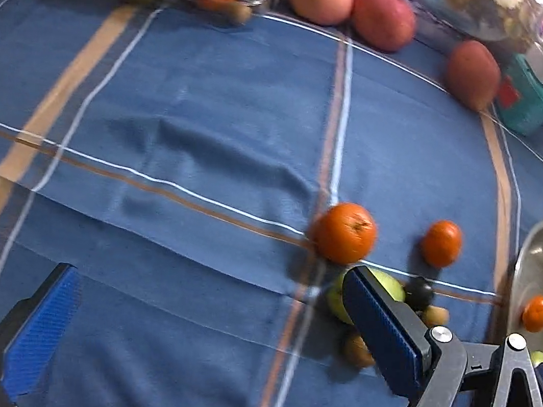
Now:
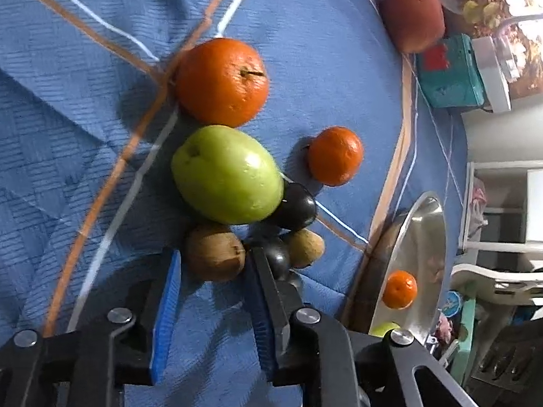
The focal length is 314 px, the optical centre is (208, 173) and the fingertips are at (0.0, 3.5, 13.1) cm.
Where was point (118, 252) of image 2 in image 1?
[305, 356]
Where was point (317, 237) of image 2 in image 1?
[441, 310]
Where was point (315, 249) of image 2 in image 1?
[440, 319]
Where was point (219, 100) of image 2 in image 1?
[346, 249]
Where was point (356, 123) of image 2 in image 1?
[454, 207]
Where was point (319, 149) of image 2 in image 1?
[428, 245]
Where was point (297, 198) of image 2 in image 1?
[418, 288]
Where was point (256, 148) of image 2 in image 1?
[378, 272]
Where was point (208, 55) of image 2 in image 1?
[331, 223]
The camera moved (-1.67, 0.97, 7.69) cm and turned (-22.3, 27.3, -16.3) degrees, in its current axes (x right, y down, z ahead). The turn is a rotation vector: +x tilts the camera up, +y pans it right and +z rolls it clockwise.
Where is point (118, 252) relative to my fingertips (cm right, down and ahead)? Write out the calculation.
In image 1: (305, 356)
Lens distortion: too large to triangulate
Depth by eye: about 12.0 cm
Right of the camera: about -3.6 cm
Down from the camera: about 3.2 cm
From the fingertips = (right, down, depth) - fingertips = (-3.6, 3.2, 12.0) - (0.0, 3.5, 13.1) = (-3.6, -0.3, -1.1) cm
Between the fingers? maybe
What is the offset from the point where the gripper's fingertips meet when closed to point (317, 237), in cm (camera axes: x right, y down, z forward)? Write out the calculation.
In image 1: (441, 310)
Lens distortion: too large to triangulate
Depth by eye: about 16.1 cm
Right of the camera: about 5.9 cm
Down from the camera: about 3.5 cm
From the fingertips = (right, down, depth) - fingertips = (5.9, 3.5, 16.1) - (0.0, 3.5, 13.1) = (5.9, 0.0, 3.0) cm
Between the fingers? no
